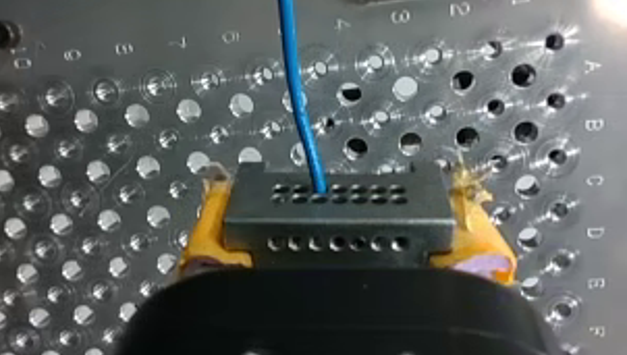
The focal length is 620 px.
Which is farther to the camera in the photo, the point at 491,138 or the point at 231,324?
the point at 491,138

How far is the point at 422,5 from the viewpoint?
211 millimetres

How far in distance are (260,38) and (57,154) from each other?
9.4 cm

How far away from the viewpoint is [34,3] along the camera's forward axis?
0.232m

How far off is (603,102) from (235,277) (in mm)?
171

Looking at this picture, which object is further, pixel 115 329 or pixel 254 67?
pixel 115 329

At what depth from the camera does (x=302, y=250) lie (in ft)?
0.388

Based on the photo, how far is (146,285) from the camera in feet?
0.842

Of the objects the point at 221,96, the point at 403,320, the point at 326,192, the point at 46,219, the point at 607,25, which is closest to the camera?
the point at 403,320

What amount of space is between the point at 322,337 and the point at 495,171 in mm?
162

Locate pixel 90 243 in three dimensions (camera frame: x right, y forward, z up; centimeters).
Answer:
(-9.0, 25.6, -2.7)

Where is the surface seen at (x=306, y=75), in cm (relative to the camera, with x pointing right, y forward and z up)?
(-0.3, 22.4, 3.7)

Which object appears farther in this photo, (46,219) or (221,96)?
(46,219)

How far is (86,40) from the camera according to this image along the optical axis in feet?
0.764

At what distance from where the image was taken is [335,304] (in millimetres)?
82

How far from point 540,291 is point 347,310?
175 mm

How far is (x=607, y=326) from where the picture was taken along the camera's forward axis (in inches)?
9.24

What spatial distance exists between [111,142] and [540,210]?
0.164 metres

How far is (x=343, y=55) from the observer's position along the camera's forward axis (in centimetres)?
22.0

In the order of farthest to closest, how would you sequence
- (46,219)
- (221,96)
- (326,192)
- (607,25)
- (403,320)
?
(46,219) > (221,96) > (607,25) > (326,192) > (403,320)

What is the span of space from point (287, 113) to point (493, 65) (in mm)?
75

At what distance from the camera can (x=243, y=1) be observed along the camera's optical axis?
22.0 cm

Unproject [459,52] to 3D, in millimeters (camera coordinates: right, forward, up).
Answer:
(51, 214, 43)
